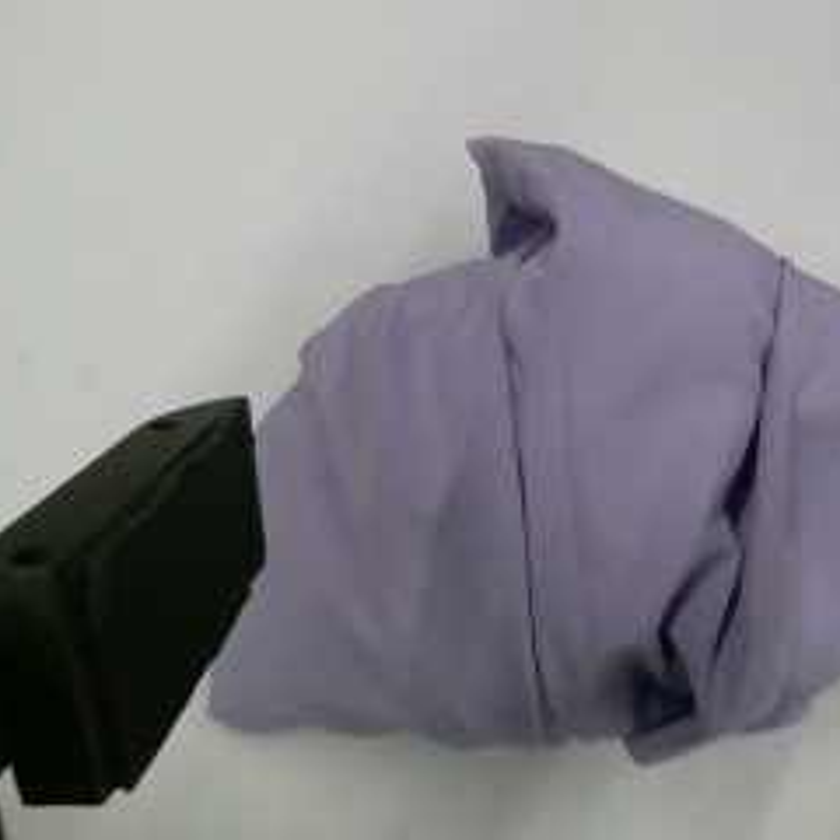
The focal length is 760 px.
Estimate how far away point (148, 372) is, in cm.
21.6
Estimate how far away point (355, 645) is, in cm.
14.2
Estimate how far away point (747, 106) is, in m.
0.245
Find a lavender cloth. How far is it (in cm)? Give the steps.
Position in the image: (600, 432)
Edge pixels: (470, 743), (698, 212)
Apparent size = sqrt((698 - 470)^2 + (743 - 212)^2) = 578 px
True size ≈ 11.0 cm
Depth = focal length * true size / apparent size = 760 * 11.0 / 578 = 14.5 cm
